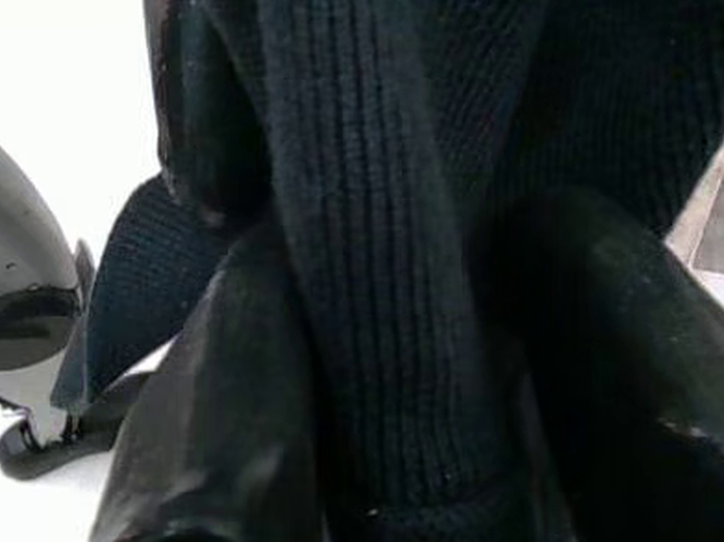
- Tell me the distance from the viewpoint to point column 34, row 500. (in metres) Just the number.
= 0.731
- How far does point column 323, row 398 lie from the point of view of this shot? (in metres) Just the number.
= 0.070
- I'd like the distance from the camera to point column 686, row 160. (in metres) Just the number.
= 0.087
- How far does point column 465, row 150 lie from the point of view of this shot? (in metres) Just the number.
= 0.078
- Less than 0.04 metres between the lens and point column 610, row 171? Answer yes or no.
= no
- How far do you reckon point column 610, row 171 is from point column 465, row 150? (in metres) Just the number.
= 0.022
